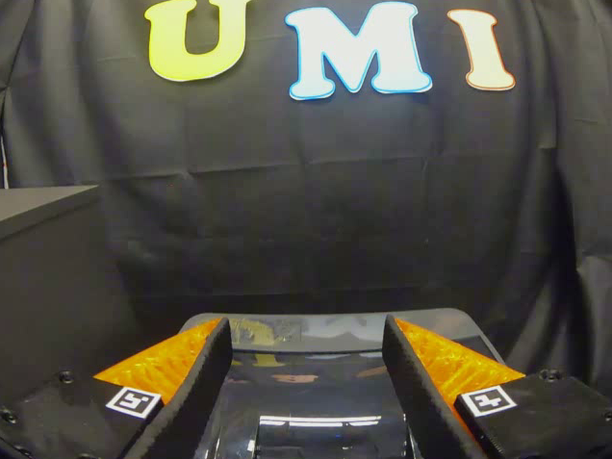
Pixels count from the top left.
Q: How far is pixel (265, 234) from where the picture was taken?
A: From where the picture was taken, pixel (265, 234) is about 79.3cm away.
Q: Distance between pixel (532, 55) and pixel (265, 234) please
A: The actual distance between pixel (532, 55) and pixel (265, 234) is close to 97.7cm.
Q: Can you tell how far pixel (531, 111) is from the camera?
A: The depth of pixel (531, 111) is 65.0cm.
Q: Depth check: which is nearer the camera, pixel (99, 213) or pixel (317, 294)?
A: Comparing how far pixel (99, 213) and pixel (317, 294) are from the camera, the nearer is pixel (99, 213).
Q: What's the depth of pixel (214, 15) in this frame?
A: Pixel (214, 15) lies at roughly 62.7cm from the camera.
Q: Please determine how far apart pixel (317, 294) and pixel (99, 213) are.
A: From pixel (317, 294) to pixel (99, 213) it is 65.1cm.
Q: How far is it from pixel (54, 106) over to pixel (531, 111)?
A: Measured in 3D, the distance from pixel (54, 106) to pixel (531, 111) is 135.0cm.
